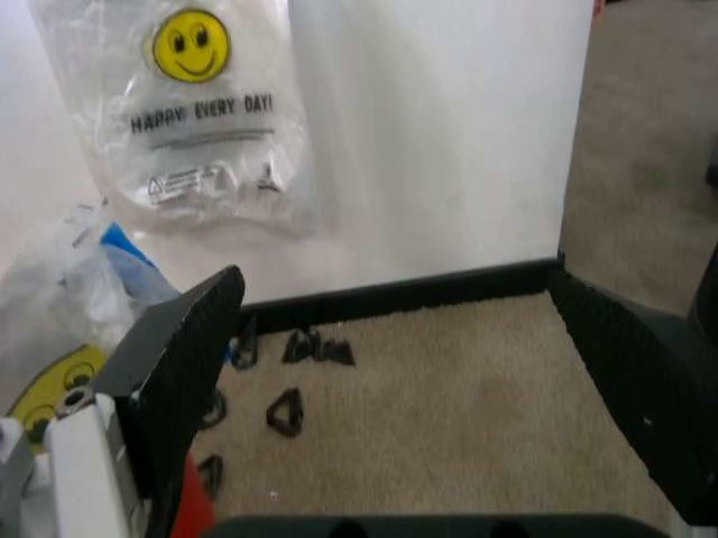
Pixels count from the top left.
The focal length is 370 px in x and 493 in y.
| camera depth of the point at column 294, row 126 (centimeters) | 40.0 |
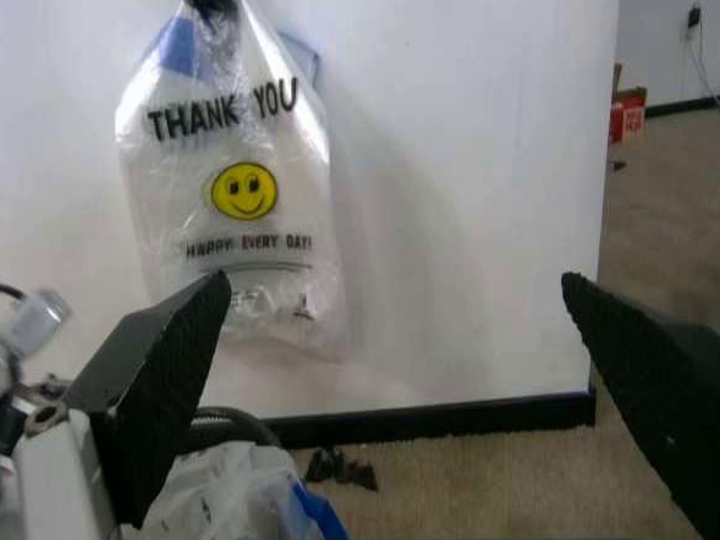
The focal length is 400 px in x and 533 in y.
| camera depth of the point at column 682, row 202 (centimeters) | 140.5 |
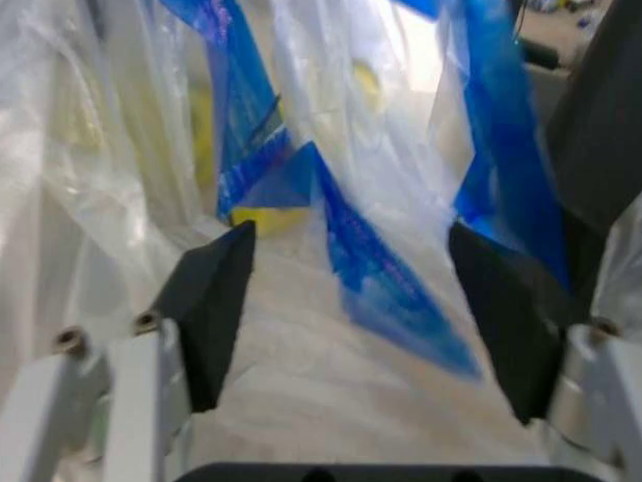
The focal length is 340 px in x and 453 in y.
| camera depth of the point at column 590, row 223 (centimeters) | 56.9 |
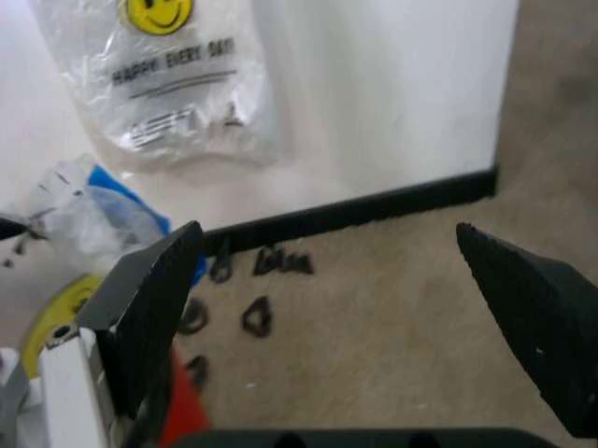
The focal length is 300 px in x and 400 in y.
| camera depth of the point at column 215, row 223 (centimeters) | 62.9 |
